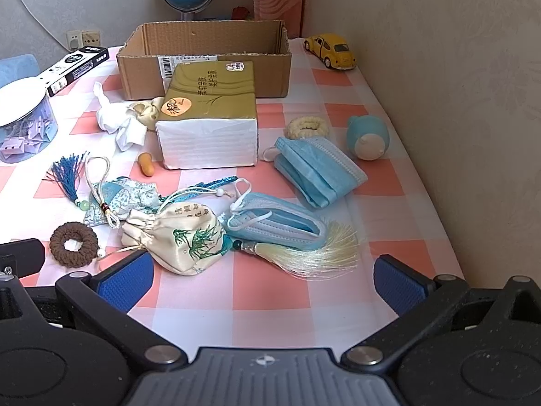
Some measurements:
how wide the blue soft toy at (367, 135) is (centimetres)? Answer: ~4.4 cm
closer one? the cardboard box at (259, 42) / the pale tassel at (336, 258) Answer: the pale tassel
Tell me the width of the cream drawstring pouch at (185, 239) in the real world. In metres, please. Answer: ~0.076 m
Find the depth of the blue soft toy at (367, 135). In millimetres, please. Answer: ~334 mm
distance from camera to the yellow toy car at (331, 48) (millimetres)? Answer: ~521 mm
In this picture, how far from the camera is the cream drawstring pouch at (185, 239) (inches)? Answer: ~9.4 in
